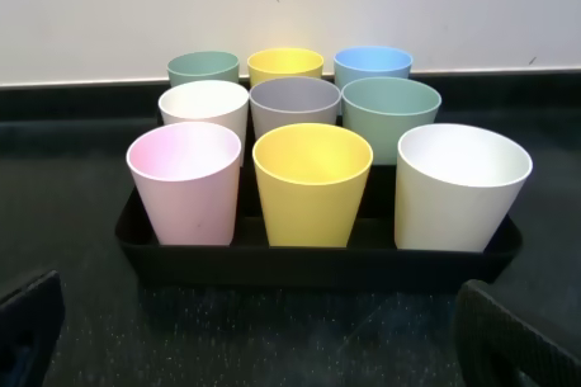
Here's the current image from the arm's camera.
Question: Looking from the camera, should the label 'the pink cup @ (184, 155) is on the right of the yellow cup @ (311, 155)' be rejected?
Options: yes | no
Answer: yes

Question: After img = np.flipud(img), which side of the yellow cup @ (311, 155) is the pink cup @ (184, 155) on, left or right?
Options: right | left
Answer: left

